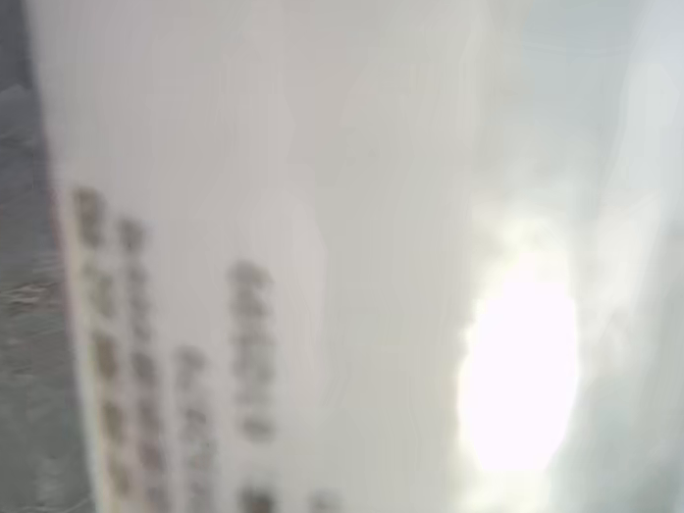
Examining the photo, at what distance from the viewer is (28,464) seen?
208mm

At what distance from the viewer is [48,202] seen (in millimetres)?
211

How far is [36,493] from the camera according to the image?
20.8cm

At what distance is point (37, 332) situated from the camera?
0.209 meters

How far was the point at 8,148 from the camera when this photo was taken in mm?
207
